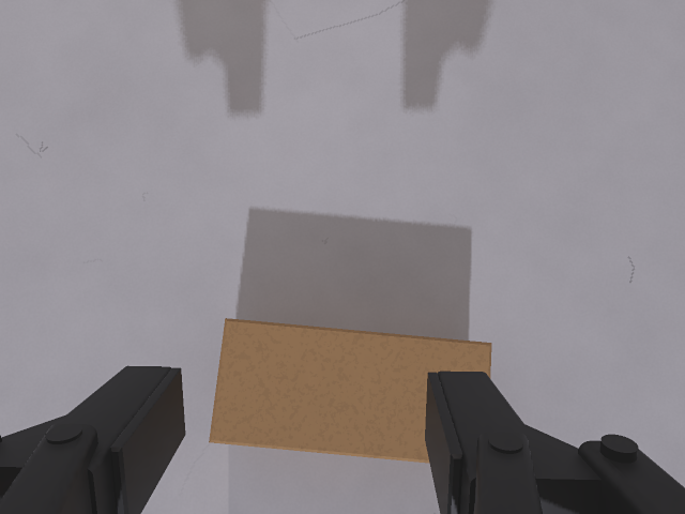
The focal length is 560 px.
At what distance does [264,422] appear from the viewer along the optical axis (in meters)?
0.147

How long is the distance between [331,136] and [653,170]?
0.368ft

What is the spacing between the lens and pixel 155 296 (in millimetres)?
182

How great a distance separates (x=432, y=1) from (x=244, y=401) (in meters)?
0.155

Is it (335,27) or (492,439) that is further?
(335,27)

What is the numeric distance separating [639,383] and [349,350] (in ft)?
0.323

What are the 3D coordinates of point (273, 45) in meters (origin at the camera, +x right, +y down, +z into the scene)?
(-0.025, -0.076, 0.200)

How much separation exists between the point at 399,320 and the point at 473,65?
95 mm

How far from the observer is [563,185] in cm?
19.1

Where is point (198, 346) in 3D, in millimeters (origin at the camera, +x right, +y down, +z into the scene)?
(-46, 29, 179)

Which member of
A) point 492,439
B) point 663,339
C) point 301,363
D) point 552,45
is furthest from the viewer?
point 552,45

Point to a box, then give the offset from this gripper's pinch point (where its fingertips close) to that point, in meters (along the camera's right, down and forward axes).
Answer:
(331, 388), offset (0.004, 0.007, 0.043)

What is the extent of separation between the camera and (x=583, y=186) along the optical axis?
0.191 m

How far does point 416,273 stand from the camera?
0.605ft

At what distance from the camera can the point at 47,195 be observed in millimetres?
188

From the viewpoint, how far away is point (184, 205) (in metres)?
0.188

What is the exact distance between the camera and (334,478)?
172 mm
